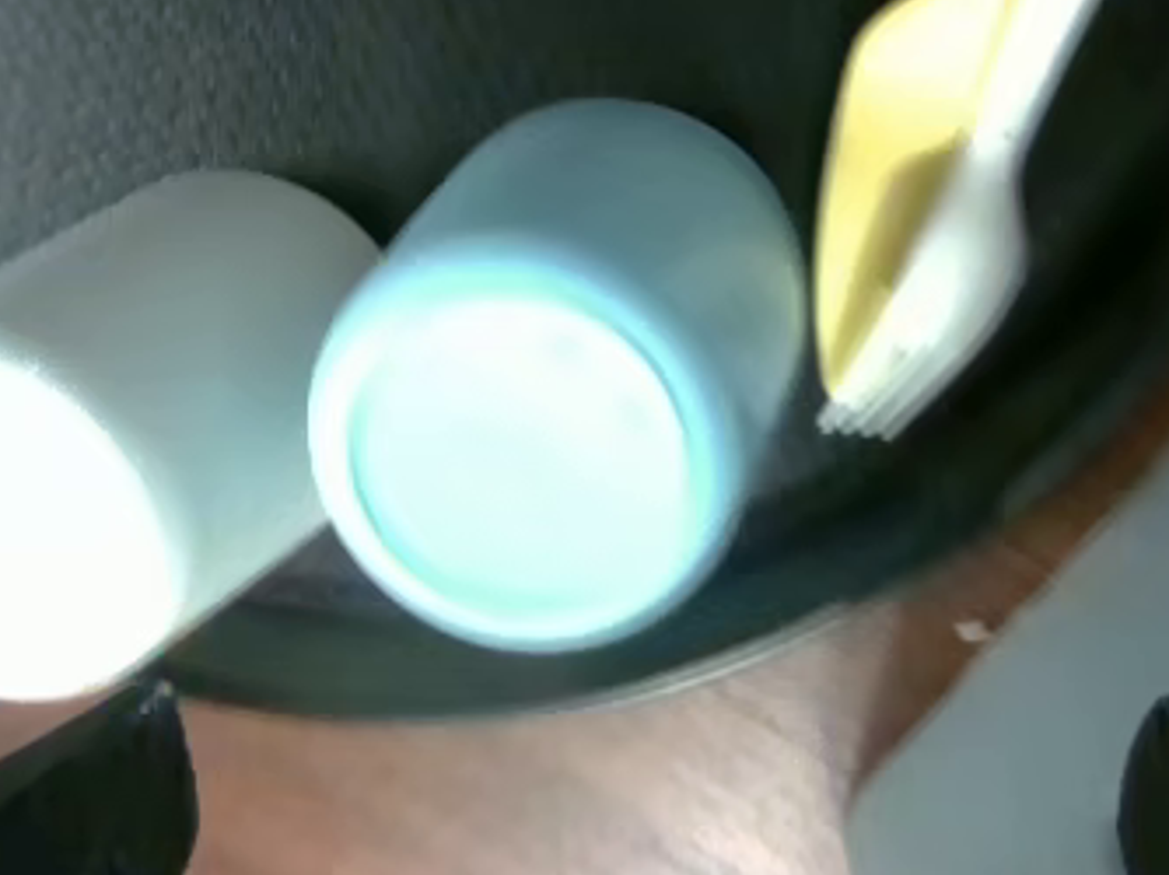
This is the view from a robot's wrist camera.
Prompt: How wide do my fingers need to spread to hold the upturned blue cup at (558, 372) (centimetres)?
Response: ~5.5 cm

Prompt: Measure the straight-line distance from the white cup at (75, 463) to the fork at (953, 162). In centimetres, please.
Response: ~14.7 cm

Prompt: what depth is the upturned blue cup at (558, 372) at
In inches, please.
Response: ~5.5 in

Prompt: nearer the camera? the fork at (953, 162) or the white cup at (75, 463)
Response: the white cup

